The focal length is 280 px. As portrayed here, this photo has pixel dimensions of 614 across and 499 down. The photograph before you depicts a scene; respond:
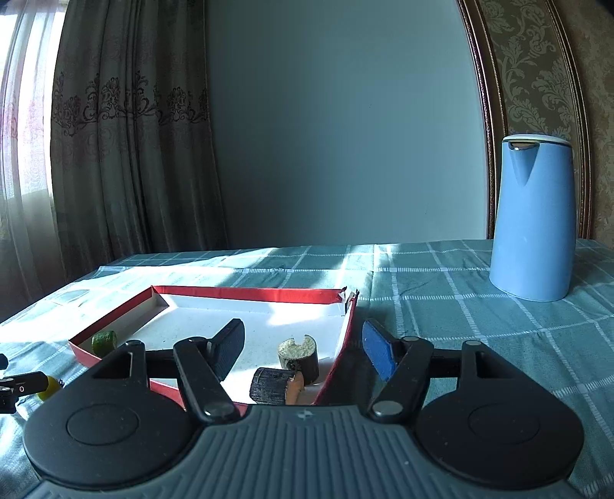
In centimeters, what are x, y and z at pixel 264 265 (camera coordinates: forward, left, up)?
(57.1, 7.9, -2.0)

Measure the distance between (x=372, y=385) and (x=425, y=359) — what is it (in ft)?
0.572

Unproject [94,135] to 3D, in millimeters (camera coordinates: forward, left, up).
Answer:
(799, 790, 452)

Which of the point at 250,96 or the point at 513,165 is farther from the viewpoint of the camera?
the point at 250,96

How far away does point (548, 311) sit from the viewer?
0.903ft

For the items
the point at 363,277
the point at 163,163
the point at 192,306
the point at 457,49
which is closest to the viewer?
the point at 192,306

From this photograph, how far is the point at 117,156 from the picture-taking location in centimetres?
86.1

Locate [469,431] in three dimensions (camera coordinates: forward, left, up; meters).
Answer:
(0.043, -0.034, -0.036)

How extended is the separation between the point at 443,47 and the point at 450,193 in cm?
57.4

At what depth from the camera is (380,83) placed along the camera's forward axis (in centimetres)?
93.4

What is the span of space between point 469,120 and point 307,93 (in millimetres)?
662

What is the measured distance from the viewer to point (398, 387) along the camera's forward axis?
0.064 meters

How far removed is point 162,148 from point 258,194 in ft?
1.685

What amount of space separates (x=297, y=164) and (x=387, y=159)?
38.8 centimetres

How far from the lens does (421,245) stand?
1.979 ft

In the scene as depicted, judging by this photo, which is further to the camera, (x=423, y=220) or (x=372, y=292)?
(x=423, y=220)

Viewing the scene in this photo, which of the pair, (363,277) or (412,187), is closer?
(363,277)

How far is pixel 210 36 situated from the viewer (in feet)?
3.856

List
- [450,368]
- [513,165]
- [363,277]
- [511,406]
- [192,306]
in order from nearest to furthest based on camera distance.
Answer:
[511,406] < [450,368] < [513,165] < [192,306] < [363,277]

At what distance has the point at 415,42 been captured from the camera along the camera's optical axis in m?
0.809

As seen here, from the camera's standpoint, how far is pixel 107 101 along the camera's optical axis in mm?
770

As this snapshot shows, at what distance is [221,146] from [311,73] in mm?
581

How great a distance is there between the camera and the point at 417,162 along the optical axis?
37.90 inches
